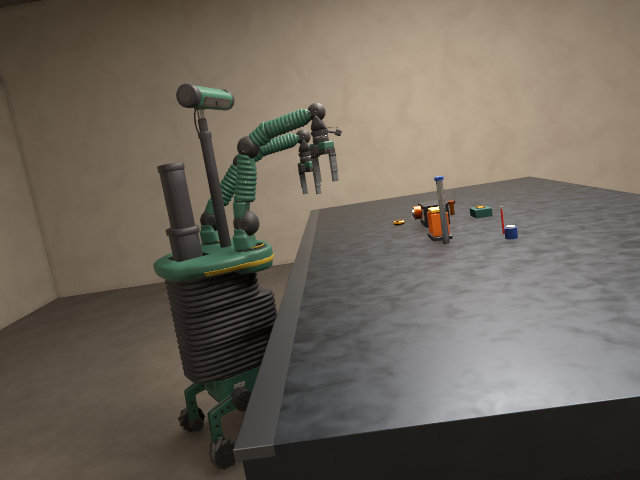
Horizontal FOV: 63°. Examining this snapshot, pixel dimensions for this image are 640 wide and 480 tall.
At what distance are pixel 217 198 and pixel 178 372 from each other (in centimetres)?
149.1

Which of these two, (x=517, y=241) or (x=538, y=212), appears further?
(x=538, y=212)

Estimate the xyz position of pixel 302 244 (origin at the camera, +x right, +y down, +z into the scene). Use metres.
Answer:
(-0.074, 0.019, 2.220)

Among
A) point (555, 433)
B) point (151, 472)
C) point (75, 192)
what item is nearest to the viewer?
point (555, 433)

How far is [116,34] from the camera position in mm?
5563

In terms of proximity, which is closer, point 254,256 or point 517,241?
point 517,241

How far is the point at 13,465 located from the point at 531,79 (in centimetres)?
554.6

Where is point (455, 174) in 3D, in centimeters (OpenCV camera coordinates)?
(148.9, -72.0, 574.5)

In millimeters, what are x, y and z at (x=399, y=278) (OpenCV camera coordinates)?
(222, 108, 1461)

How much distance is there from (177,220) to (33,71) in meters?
4.630

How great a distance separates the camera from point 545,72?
5531mm

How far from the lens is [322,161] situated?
5753mm

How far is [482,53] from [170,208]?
446.4 cm

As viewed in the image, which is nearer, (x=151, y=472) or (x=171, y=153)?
(x=151, y=472)

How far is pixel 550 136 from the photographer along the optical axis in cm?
564.9

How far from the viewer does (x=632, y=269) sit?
1221 millimetres

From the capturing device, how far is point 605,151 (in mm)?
5664

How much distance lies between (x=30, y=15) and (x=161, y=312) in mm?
3541

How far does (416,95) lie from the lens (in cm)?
560.4

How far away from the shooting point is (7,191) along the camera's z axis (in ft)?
18.014

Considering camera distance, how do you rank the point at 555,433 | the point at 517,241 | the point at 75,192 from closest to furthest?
1. the point at 555,433
2. the point at 517,241
3. the point at 75,192

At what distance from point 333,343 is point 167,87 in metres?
5.224

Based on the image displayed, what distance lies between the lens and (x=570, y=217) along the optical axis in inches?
74.79
